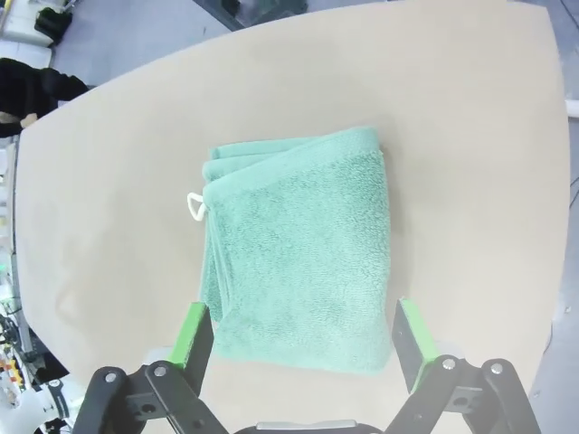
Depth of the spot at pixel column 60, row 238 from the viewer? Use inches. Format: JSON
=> {"value_in": 21.3}
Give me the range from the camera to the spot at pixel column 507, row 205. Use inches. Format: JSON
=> {"value_in": 7.9}
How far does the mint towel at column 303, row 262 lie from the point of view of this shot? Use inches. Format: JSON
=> {"value_in": 9.9}
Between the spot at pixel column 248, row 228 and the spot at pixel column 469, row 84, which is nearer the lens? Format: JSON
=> {"value": "spot at pixel column 469, row 84"}
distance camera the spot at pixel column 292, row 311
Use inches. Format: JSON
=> {"value_in": 10.0}
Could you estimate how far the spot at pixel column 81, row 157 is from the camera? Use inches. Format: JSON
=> {"value_in": 19.1}
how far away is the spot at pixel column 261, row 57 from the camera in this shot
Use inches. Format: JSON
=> {"value_in": 11.7}
